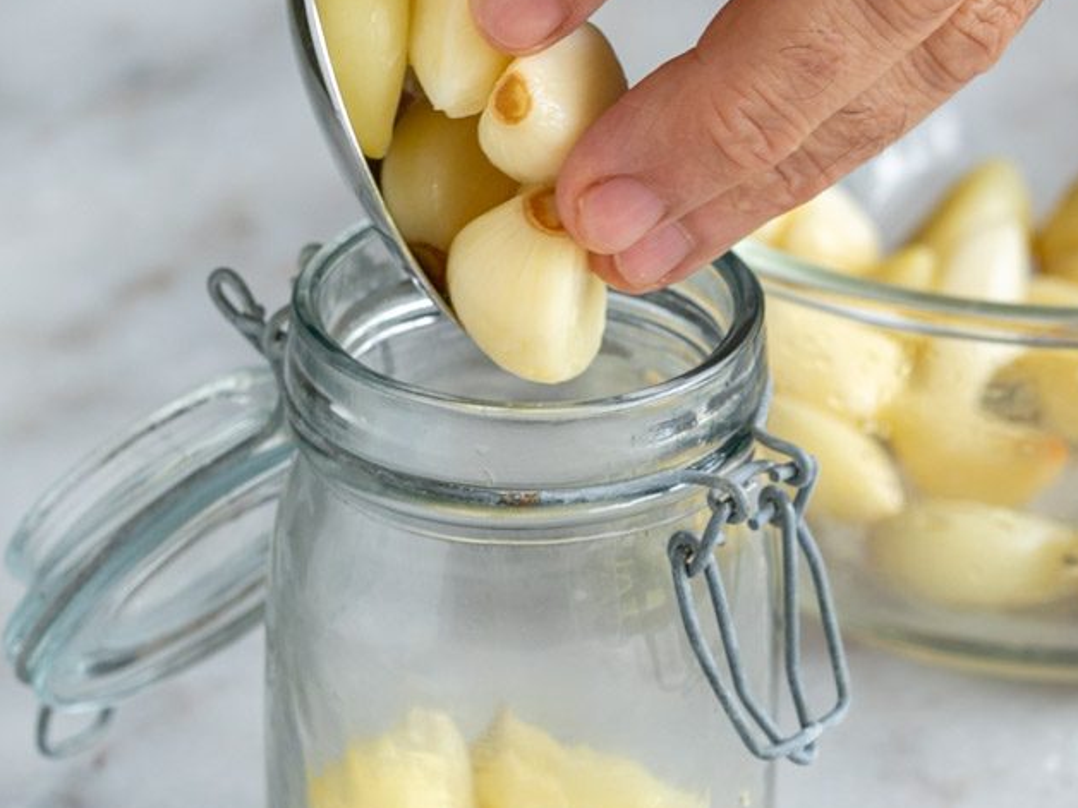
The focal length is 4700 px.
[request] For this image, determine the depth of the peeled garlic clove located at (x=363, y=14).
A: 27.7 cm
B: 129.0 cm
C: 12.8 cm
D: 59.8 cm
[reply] D
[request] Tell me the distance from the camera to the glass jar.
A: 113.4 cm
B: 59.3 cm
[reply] B
